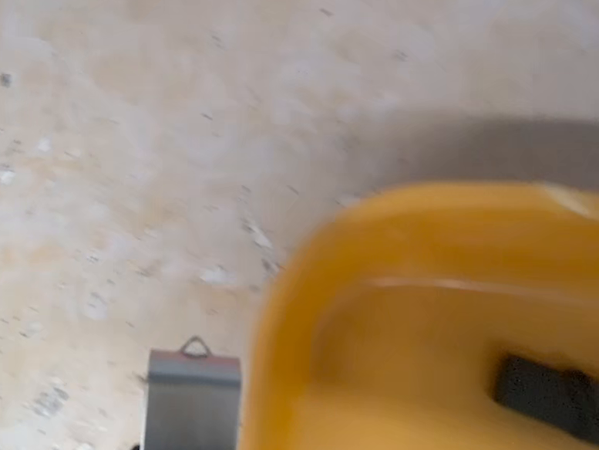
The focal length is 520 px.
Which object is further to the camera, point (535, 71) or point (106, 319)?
point (535, 71)

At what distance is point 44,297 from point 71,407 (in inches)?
1.83

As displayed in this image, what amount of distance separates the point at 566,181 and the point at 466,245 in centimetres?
5.7

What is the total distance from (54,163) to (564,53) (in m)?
0.209

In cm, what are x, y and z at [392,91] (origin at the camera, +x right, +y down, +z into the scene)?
(3.3, -4.9, 23.2)

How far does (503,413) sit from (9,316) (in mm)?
198

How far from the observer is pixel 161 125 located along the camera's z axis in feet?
0.741

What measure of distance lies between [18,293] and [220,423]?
0.174 m

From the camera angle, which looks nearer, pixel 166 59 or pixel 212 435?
pixel 212 435

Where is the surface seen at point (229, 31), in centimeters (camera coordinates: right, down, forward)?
(-3.3, -8.0, 23.5)

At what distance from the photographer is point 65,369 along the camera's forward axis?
0.204 meters

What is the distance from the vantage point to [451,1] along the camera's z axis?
0.788 ft

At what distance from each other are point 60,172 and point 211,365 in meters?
0.176

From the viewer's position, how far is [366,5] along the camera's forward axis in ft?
0.784

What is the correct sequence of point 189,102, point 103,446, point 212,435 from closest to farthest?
point 212,435, point 103,446, point 189,102

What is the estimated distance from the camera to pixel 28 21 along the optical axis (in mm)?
234

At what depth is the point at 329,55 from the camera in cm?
23.4

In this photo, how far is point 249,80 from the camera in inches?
9.09

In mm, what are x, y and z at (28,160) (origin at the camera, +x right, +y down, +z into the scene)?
(-125, -29, 221)

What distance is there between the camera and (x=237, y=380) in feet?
0.256

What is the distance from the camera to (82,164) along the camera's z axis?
0.221 metres

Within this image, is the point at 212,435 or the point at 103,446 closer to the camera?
the point at 212,435

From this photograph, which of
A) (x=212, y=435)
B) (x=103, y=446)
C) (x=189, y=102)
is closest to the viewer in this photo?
(x=212, y=435)
